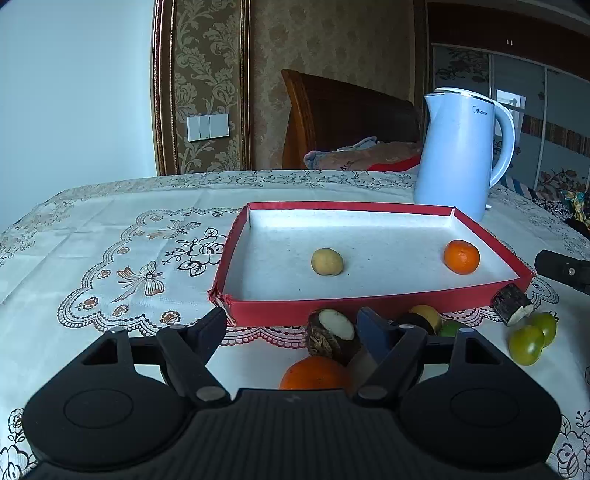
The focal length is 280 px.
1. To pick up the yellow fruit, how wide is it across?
3.2cm wide.
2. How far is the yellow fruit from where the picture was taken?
That's 26.4cm.
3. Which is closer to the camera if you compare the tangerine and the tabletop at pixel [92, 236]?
The tangerine is closest.
